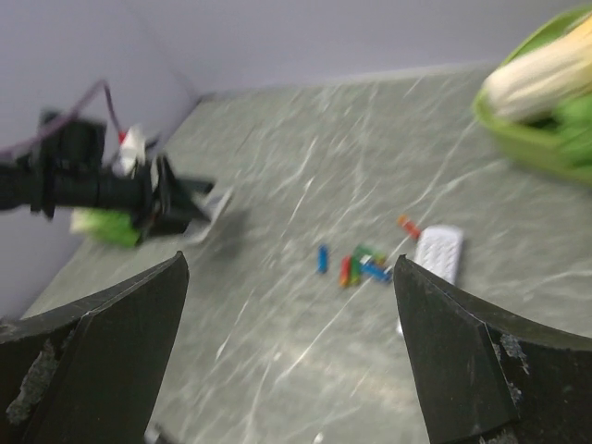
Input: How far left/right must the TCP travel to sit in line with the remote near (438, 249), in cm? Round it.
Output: right 17 centimetres
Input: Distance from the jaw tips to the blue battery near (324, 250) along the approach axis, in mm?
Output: 218 millimetres
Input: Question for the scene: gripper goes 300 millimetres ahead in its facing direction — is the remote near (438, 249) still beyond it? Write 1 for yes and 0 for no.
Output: 0
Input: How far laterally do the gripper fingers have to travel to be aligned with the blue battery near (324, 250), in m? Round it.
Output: right 0.03 metres
